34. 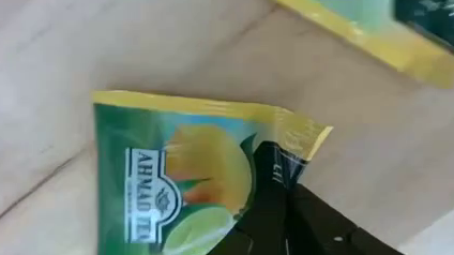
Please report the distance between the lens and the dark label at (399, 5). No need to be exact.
~9 cm

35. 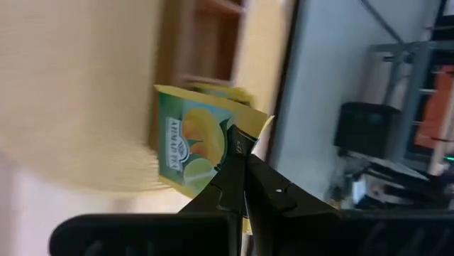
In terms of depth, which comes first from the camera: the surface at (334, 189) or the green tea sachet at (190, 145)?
the green tea sachet at (190, 145)

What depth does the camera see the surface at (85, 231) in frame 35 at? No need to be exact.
~3 cm

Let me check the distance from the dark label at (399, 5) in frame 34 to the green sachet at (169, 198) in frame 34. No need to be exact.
~9 cm

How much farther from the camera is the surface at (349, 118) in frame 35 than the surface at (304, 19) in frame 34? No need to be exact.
213 cm

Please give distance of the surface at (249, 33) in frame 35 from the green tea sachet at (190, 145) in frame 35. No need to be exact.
~23 cm

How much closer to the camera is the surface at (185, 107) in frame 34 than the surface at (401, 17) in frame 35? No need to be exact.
262 cm

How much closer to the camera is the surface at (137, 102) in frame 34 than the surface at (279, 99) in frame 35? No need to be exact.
28 cm

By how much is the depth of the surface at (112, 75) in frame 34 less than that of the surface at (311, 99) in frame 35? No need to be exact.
185 cm

